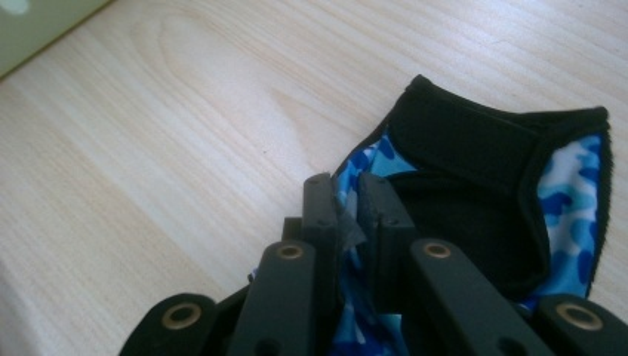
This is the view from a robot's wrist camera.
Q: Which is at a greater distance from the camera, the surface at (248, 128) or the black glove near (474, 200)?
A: the surface at (248, 128)
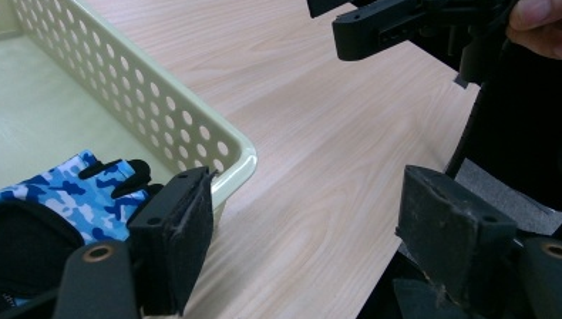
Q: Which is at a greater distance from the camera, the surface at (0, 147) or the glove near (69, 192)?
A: the surface at (0, 147)
